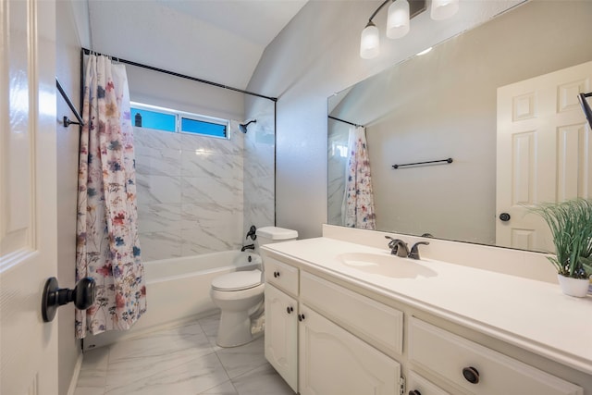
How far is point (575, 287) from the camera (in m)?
0.716
